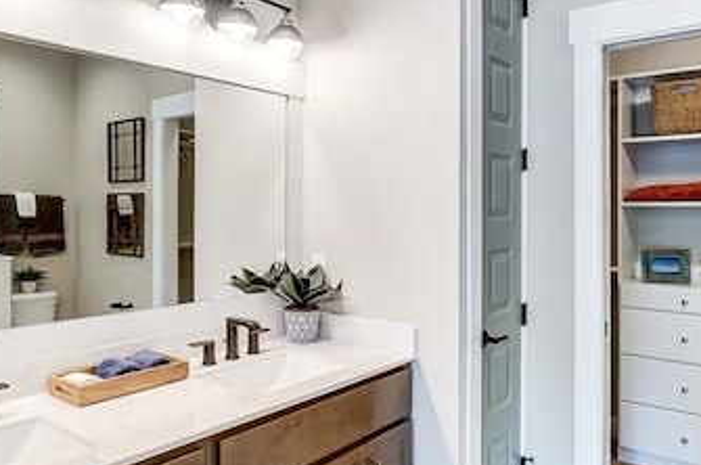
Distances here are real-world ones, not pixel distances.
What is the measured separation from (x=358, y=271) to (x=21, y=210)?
1.19m

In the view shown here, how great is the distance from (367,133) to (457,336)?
32.0 inches

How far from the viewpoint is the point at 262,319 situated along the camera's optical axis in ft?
7.64

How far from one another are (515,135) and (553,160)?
0.18 metres

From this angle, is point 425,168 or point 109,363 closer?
point 109,363

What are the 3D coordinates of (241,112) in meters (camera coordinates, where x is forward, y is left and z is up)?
(2.25, 0.43, 0.47)

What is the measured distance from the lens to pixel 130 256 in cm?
192

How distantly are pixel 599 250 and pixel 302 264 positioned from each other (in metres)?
1.16

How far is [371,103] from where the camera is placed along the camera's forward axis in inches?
88.0

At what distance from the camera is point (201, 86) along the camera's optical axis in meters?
2.07

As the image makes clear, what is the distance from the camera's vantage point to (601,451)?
2.37 metres

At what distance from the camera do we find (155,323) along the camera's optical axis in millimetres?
1952

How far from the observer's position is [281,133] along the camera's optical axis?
240 cm

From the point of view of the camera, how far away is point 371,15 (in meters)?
2.22

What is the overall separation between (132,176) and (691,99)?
2.84m

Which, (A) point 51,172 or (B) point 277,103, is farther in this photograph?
(B) point 277,103

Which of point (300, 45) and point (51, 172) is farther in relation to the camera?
point (300, 45)

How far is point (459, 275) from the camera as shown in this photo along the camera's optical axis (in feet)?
6.70

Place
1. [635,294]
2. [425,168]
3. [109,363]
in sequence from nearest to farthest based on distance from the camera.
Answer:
[109,363] < [425,168] < [635,294]

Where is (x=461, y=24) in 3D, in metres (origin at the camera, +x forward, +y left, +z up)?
(2.01, -0.37, 0.71)

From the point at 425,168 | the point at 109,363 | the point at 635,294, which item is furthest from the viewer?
the point at 635,294

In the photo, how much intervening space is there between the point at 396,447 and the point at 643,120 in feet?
8.06

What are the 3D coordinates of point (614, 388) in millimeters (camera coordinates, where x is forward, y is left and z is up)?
(3408, -1446, -852)
